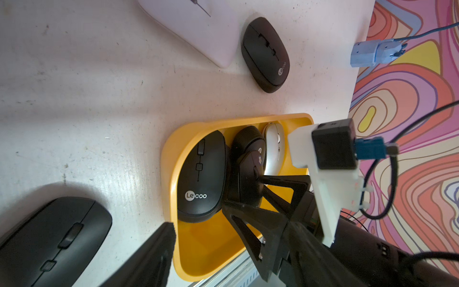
How far is the blue-and-white flower sticker at column 260, row 160 displaced sideways from the gripper fingers? Answer in cm. No need to be exact. Tell me briefly.
Something like 4 centimetres right.

how far do the fingers have to go forward to get to the blue-and-white flower sticker at column 260, row 160
Answer in cm. No need to be exact. Tell me briefly.
Approximately 13 centimetres.

